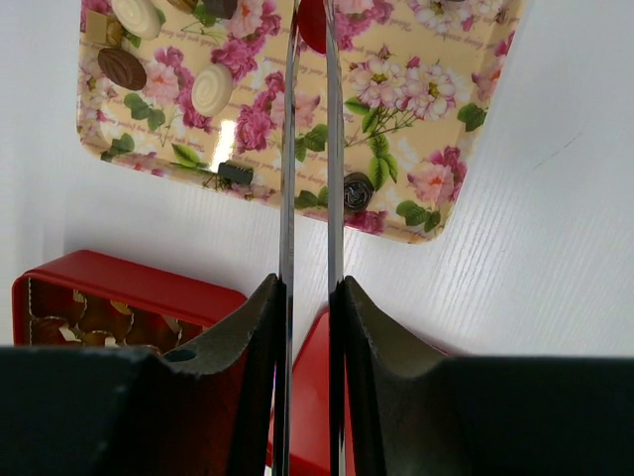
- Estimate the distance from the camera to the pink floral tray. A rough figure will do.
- 26 cm
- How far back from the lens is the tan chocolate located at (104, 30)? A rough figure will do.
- 27 cm
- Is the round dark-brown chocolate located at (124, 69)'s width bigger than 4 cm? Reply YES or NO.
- NO
